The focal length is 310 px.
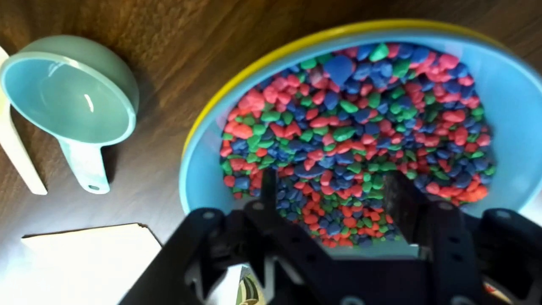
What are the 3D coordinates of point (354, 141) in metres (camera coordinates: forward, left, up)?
(0.161, -0.042, 0.006)

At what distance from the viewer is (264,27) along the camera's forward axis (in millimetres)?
167

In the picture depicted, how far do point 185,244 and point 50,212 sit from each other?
247 millimetres

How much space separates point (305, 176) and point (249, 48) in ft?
0.261

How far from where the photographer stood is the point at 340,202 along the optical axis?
7.86 inches

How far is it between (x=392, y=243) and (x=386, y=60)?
5.32 inches

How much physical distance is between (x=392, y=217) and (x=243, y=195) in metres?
0.087

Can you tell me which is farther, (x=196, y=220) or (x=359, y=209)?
(x=359, y=209)

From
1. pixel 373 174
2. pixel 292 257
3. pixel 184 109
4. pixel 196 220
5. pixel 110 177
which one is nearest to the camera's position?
pixel 292 257

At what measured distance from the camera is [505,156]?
0.516ft

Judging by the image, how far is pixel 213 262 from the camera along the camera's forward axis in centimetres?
11.3

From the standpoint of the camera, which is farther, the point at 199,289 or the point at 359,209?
the point at 359,209

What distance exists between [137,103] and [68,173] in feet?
0.391

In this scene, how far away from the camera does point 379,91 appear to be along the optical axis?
0.480ft

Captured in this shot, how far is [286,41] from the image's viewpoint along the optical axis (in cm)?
17.3

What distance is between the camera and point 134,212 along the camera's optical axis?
0.279 m

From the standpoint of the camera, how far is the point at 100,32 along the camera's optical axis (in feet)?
0.548

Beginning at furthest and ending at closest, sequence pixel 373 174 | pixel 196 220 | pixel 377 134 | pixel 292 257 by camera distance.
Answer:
pixel 373 174
pixel 377 134
pixel 196 220
pixel 292 257

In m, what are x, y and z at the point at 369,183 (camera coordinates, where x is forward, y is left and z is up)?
(0.183, -0.056, -0.017)

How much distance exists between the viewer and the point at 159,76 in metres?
0.185

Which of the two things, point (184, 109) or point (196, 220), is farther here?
point (184, 109)

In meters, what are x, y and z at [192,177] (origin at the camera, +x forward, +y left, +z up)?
(0.147, 0.039, -0.011)

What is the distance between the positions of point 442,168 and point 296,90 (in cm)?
10.0
